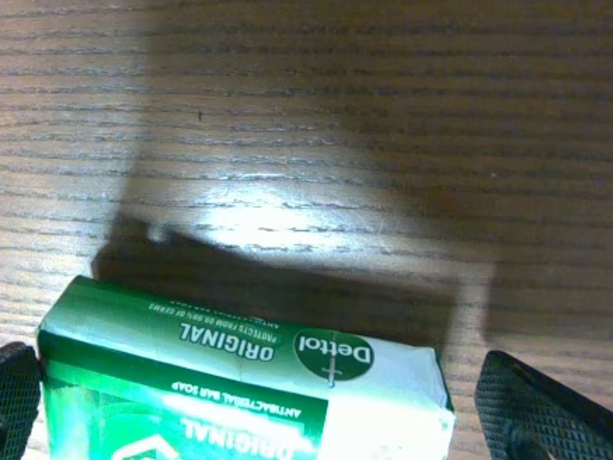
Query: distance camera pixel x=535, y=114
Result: 92 millimetres.
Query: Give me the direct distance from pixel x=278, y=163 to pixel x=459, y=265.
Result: 46 millimetres.
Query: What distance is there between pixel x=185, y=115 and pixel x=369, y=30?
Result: 41 millimetres.
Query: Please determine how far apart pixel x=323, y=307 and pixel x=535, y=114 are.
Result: 60 millimetres.
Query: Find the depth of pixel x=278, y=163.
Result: 99 millimetres.
